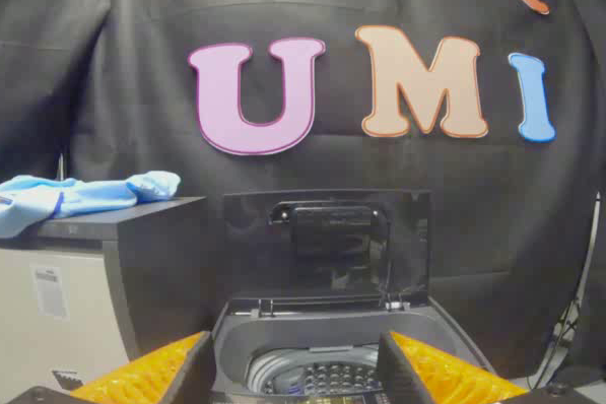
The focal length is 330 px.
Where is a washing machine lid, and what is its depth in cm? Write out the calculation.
Position in the image: (326, 246)
Endpoints: (227, 252), (428, 243)
Span in the image = sqrt((428 - 227)**2 + (252 - 243)**2) = 201 px
True span ~ 33.7 cm
Depth = focal length * true span / span in the image = 330 * 33.7 / 201 = 55.3 cm
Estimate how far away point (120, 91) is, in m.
0.68
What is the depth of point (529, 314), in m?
0.80
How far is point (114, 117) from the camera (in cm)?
68.4
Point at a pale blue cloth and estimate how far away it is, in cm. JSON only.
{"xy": [28, 200], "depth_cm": 21.7}
